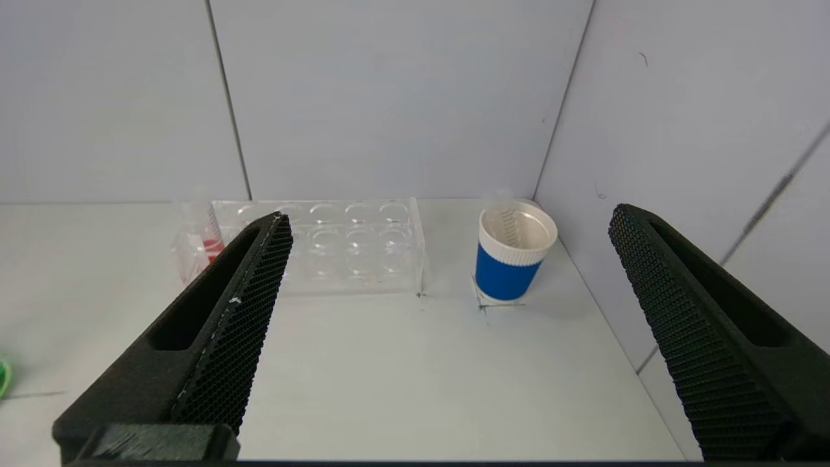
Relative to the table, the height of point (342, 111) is 119mm.
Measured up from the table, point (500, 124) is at 105mm.
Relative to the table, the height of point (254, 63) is 174mm.
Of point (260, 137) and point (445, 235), point (445, 235) is lower.
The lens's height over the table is 341mm.
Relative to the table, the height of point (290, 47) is 192mm.
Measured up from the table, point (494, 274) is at 44mm.
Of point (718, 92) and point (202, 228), point (202, 228) is lower.
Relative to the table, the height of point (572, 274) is 0mm.
